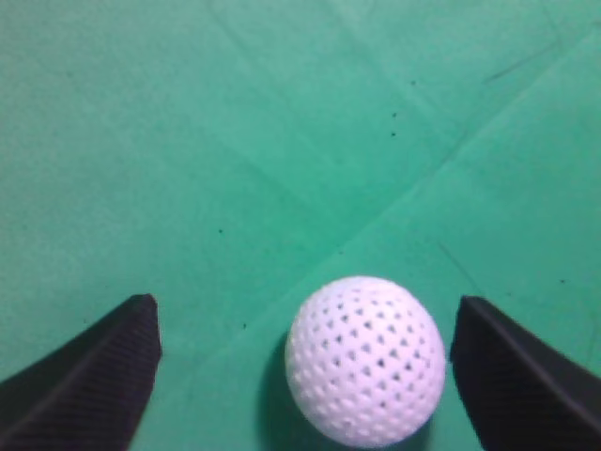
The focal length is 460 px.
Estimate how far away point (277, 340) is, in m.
0.138
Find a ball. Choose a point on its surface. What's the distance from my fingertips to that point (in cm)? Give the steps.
Where the fingertips would meet: pixel (309, 331), depth ~ 12.0 cm
Ball: pixel (366, 362), depth ~ 10.2 cm
Forward = object depth - fingertip depth = 10.2 - 12.0 = -1.8 cm
Right of the fingertips ~ 1.2 cm
Down from the fingertips ~ 0.2 cm
Straight-line distance = sqrt(forward**2 + right**2 + down**2) = sqrt((-1.8)**2 + 1.2**2 + 0.2**2) = 2.2 cm
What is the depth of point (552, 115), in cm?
15.9
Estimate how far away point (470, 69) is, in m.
0.154
